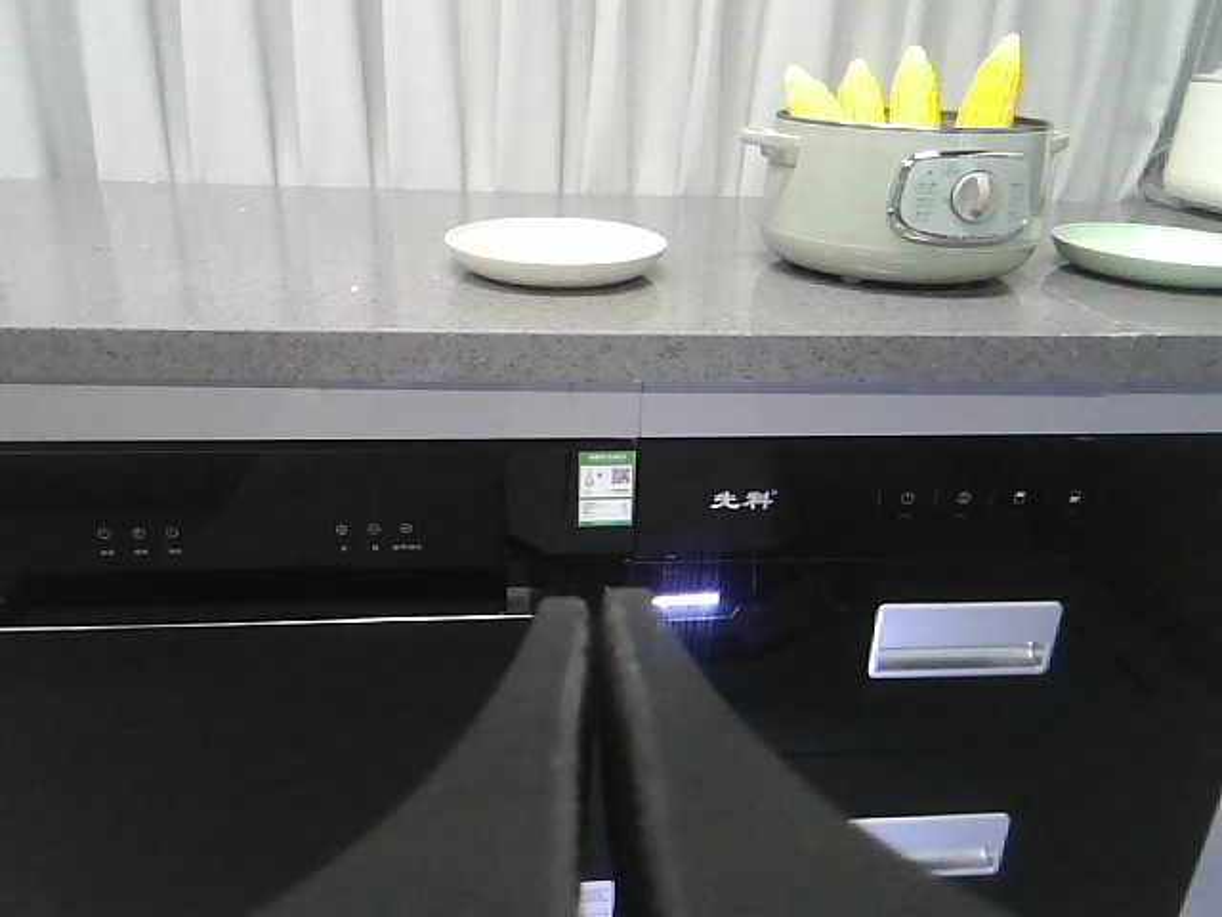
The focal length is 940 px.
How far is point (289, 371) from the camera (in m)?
0.66
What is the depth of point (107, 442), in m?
0.70
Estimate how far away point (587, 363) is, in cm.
66.9
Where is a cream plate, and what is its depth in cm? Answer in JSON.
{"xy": [537, 237], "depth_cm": 90.2}
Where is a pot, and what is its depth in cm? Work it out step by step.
Position in the image: (867, 201)
Opposite edges: (900, 281), (905, 126)
Apparent span = sqrt((905 - 900)**2 + (281 - 126)**2) = 155 px
Real span ~ 12.4 cm
Distance = focal length * real span / apparent span = 940 * 12.4 / 155 = 75.2 cm
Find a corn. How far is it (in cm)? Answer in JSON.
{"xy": [995, 90], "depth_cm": 86.8}
